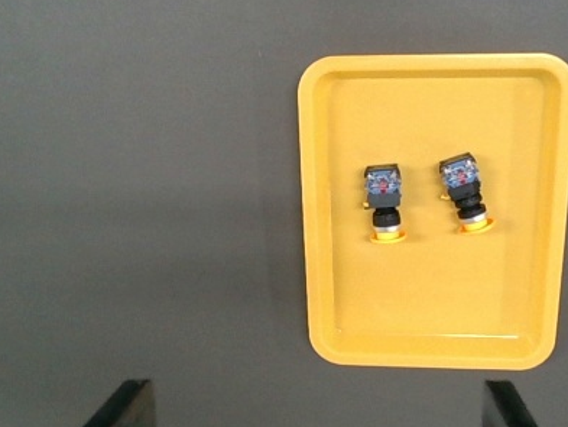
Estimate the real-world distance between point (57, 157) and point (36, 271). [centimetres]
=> 14.8
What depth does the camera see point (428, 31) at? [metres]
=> 0.537
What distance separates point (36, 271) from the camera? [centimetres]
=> 70.7
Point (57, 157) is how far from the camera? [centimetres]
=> 65.8
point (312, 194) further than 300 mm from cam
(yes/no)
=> Yes.
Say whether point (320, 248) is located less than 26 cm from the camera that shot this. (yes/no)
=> No.
